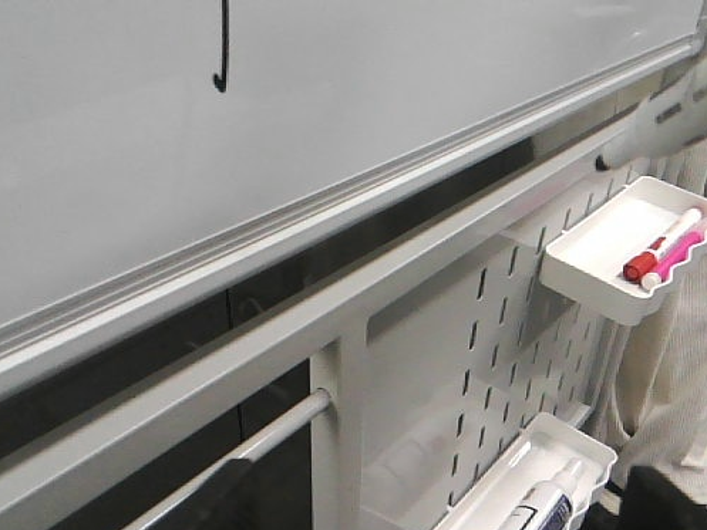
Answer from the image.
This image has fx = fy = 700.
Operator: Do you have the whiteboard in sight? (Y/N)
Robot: Y.
